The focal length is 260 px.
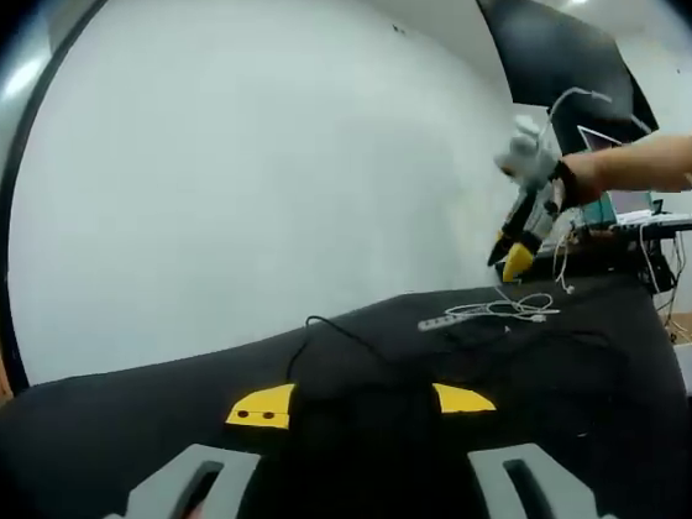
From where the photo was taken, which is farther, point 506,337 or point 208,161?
point 208,161

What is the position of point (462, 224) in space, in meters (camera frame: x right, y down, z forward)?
(0.528, -0.165, 1.102)

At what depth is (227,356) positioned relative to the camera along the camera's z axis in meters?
0.462

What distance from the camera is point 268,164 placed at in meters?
0.646

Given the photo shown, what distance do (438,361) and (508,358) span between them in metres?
0.078

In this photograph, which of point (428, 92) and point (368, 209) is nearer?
point (368, 209)

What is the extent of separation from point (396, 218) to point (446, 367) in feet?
2.246

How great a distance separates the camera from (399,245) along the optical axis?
0.862 m

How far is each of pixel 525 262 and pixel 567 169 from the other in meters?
0.144

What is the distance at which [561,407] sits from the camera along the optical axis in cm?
10.6

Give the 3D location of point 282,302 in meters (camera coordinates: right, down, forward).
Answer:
(-0.157, 0.103, 0.624)

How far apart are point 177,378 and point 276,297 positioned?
32.2cm

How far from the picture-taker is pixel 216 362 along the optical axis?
0.422m

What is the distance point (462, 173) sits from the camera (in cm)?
117.1

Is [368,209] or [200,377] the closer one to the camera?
[200,377]

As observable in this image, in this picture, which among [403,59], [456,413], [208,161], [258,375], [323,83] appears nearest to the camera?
[456,413]

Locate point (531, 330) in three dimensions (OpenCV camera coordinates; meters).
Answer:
(0.228, 0.085, 0.254)

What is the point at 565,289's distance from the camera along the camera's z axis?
0.369 metres

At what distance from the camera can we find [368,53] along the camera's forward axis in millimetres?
953

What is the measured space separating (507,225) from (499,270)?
1153 mm

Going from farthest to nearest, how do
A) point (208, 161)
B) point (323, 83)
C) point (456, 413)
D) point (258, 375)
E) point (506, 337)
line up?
point (323, 83), point (208, 161), point (258, 375), point (506, 337), point (456, 413)

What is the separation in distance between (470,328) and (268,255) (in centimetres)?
47.5

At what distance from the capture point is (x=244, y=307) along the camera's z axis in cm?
57.0
